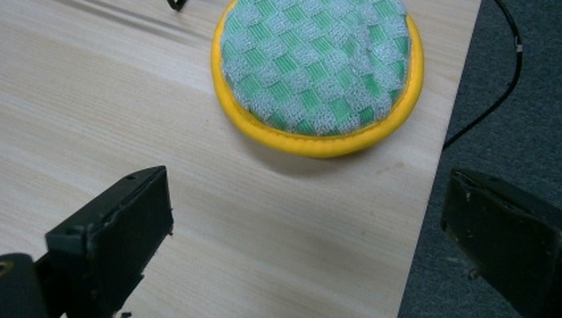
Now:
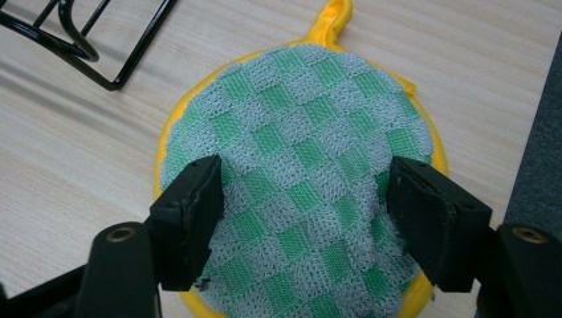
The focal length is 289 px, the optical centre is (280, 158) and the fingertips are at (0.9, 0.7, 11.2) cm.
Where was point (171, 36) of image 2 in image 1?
out of view
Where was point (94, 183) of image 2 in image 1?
[165, 70]
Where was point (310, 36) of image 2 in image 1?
out of view
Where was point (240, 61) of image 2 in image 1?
out of view
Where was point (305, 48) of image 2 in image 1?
out of view
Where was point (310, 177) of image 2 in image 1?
[324, 33]
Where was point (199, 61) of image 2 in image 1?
out of view
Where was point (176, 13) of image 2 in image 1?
out of view
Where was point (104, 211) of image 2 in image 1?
[173, 88]
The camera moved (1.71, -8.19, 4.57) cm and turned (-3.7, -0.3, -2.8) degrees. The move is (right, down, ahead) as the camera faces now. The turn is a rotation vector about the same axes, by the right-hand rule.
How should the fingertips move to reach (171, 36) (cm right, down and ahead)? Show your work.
In image 1: out of view, so can't triangulate
Depth by eye: about 14.7 cm
Right of the camera = (x - centre x) * depth / focal length = (171 - 280) * 14.7 / 289 = -5.5 cm
Down from the camera = (y - centre y) * depth / focal length = (36 - 158) * 14.7 / 289 = -6.2 cm
From the fingertips = (right, down, depth) - fingertips = (-5.5, -6.2, 14.7) - (0.9, 0.7, 11.2) = (-6.4, -6.9, 3.5) cm
If I closed now, would that point be between the fingertips? no
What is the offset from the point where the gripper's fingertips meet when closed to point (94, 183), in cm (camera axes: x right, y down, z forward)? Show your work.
In image 1: (165, 70)
Lens distortion: small
Corrected for the turn = (165, 70) rotated by (3.7, 0.3, 2.8) degrees = (169, 44)
Shift in y = 44 - 183 = -139 px
Pixels from centre = 44 - 158 = -114 px
Depth = (focal length * move down - pixels from centre * move ahead) / shift = (289 * (-8.19) - (-114) * 4.57) / (-139) = (-2366.91 - (-520.98)) / (-139) = -1845.93 / (-139) = 13.3 cm
Right of the camera = (x - centre x) * depth / focal length = (94 - 280) * 13.3 / 289 = -8.6 cm
Down from the camera = (y - centre y) * depth / focal length = (183 - 158) * 13.3 / 289 = 1.2 cm
From the fingertips = (right, down, depth) - fingertips = (-8.6, 1.2, 13.3) - (0.9, 0.7, 11.2) = (-9.5, 0.5, 2.1) cm
If I closed now, would that point be between the fingertips? no
